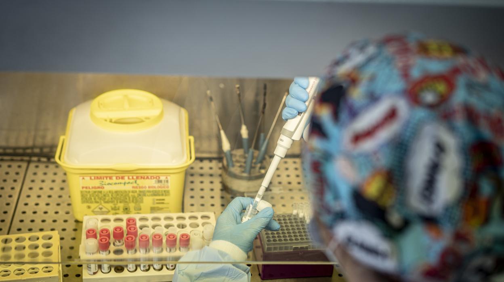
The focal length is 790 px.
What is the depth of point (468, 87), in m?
0.799
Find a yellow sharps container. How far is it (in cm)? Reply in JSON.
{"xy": [126, 154], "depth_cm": 126.6}
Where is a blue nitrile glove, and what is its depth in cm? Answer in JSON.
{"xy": [245, 228], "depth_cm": 121.0}
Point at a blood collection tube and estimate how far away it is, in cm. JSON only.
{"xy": [104, 252], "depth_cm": 124.4}
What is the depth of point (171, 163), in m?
1.297
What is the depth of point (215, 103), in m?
1.317
